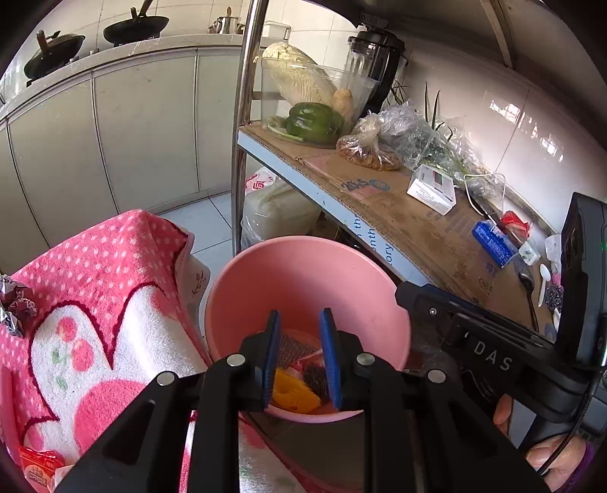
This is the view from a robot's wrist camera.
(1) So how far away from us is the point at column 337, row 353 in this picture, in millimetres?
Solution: 86 millimetres
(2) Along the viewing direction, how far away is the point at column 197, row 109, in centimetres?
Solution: 70.3 centimetres
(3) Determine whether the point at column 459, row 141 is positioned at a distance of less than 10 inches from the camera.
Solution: Nope
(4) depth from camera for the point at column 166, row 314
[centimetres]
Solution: 16.1 centimetres
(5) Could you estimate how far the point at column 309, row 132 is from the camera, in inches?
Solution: 14.5 inches
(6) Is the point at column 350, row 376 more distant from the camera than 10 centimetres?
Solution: Nope
